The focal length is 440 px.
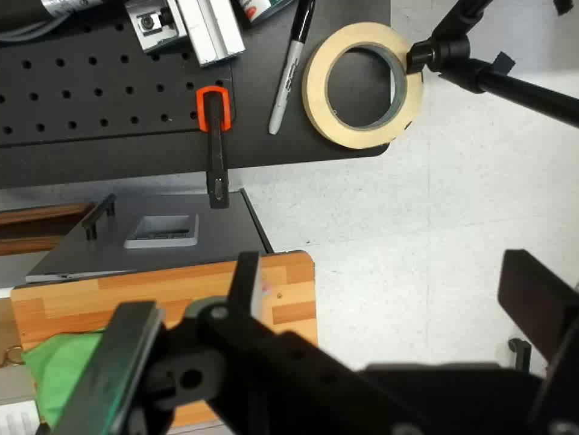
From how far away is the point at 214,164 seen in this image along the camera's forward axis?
54.1 centimetres

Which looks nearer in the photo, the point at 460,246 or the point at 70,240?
the point at 70,240

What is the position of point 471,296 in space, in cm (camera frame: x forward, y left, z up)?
(131.3, -55.2, -24.0)

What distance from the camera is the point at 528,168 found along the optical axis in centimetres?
125.7

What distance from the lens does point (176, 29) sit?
1.633 ft

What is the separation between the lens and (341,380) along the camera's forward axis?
0.272ft

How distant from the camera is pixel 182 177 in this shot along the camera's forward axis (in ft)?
3.749

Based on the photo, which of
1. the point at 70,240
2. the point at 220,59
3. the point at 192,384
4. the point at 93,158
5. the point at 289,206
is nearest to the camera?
the point at 192,384

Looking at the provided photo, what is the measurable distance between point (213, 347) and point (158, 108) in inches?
18.91

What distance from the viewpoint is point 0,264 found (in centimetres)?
67.2

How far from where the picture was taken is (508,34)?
116.9 centimetres

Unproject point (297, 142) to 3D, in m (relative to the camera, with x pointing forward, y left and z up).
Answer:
(0.585, -0.010, 0.098)

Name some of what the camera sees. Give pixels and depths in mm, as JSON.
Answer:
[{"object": "tape roll", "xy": [319, 91], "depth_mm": 548}, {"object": "black perforated bench", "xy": [106, 151], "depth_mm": 554}]

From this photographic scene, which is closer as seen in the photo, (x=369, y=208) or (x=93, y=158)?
(x=93, y=158)

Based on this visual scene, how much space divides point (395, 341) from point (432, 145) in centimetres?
58.5

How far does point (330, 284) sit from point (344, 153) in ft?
2.332

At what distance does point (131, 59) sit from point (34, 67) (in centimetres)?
10.4

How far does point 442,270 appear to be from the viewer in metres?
1.280
